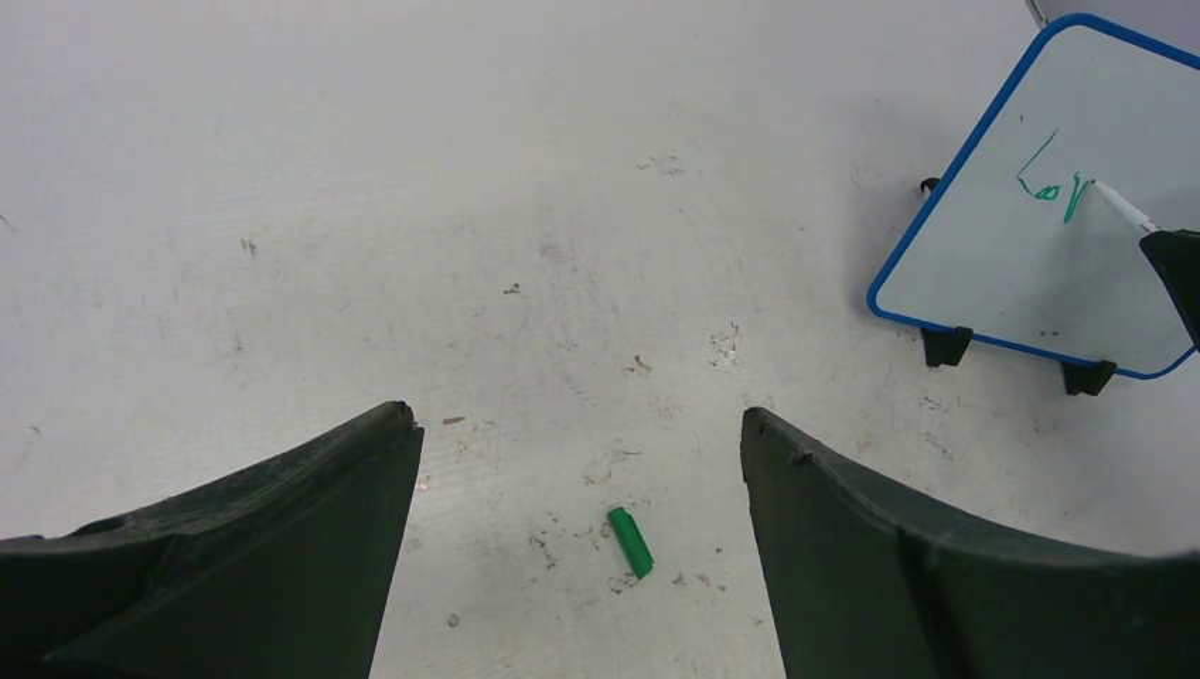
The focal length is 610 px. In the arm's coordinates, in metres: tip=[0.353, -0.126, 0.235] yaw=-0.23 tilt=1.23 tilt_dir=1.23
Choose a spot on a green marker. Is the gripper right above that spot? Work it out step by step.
Green marker: at (623, 522)
Going straight down, the gripper lands at: (468, 495)
Gap right in the picture ≈ 0.090 m
Gap up in the picture ≈ -0.013 m
Picture right, in the arm's axes = (cos(yaw), sin(yaw)) = (cos(-0.23), sin(-0.23)) = (0.974, -0.228)
Picture up, in the arm's axes = (-sin(yaw), cos(yaw)) = (0.228, 0.974)
Move = gap right × picture right + gap up × picture up = 0.090 × (0.974, -0.228) + (-0.013) × (0.228, 0.974) = (0.085, -0.033) m
New position = tip + move = (0.353, -0.126) + (0.085, -0.033) = (0.438, -0.159) m
Length of the move = √(0.085² + (-0.033)²) = 0.091 m
Lined up (within 0.02 m)? 0.091 ≥ 0.02, so no
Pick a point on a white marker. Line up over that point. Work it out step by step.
White marker: at (1110, 197)
Going straight down, the gripper lands at: (468, 495)
Gap right in the picture ≈ 0.390 m
Gap up in the picture ≈ 0.197 m
Picture right, in the arm's axes = (cos(yaw), sin(yaw)) = (cos(-0.23), sin(-0.23)) = (0.974, -0.228)
Picture up, in the arm's axes = (-sin(yaw), cos(yaw)) = (0.228, 0.974)
Move = gap right × picture right + gap up × picture up = 0.390 × (0.974, -0.228) + 0.197 × (0.228, 0.974) = (0.425, 0.103) m
New position = tip + move = (0.353, -0.126) + (0.425, 0.103) = (0.778, -0.023) m
Length of the move = √(0.425² + 0.103²) = 0.437 m
Lined up already (within 0.02 m)? 0.437 ≥ 0.02, so no
